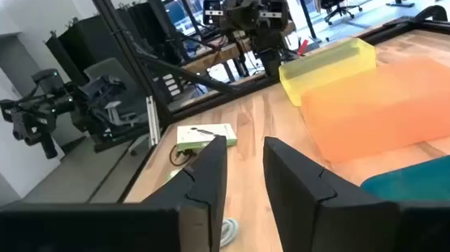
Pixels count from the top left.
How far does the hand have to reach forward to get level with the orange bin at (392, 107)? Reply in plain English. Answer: Counting only the direction the gripper points, the orange bin at (392, 107) is ahead of the jaw tips by 0.190 metres.
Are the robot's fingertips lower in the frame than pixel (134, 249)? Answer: No.
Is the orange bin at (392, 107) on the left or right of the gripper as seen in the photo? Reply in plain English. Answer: Relative to the gripper, the orange bin at (392, 107) is on the right.
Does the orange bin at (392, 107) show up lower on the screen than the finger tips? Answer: No.
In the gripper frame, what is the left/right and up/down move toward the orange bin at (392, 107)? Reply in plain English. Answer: The in-plane displacement from the gripper axis to the orange bin at (392, 107) amounts to 0.185 metres to the right and 0.052 metres down.
